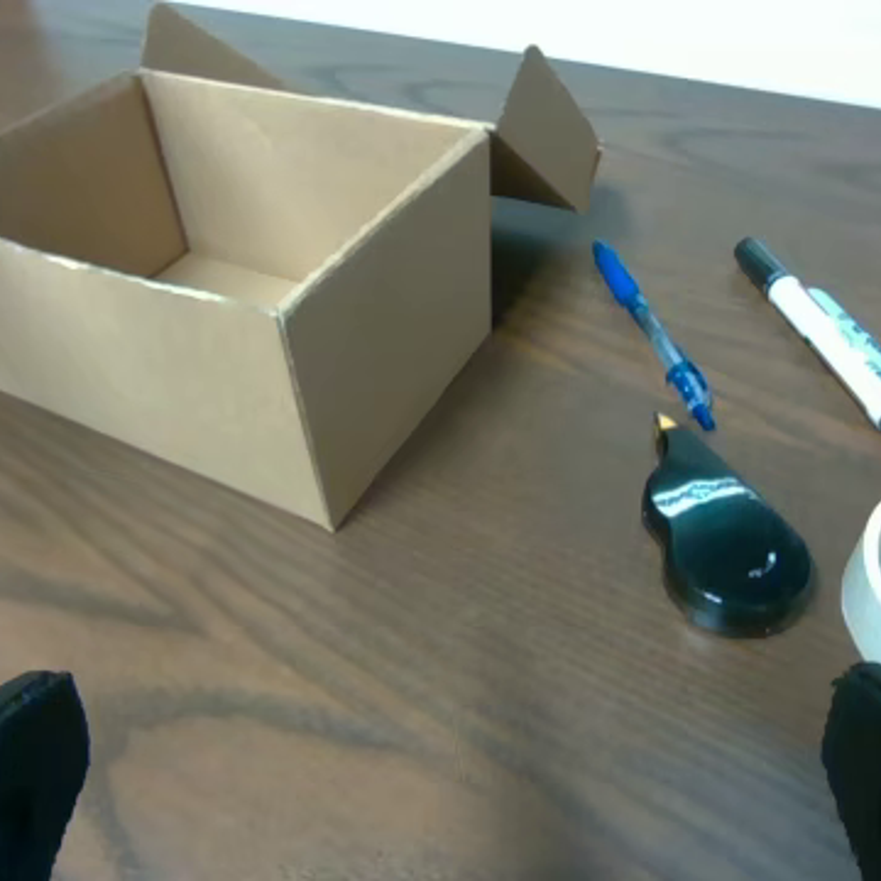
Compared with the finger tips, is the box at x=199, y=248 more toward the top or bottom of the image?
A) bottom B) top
B) top
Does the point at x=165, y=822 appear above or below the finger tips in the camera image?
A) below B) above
A) below
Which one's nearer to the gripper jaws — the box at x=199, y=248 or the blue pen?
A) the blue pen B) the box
A) the blue pen
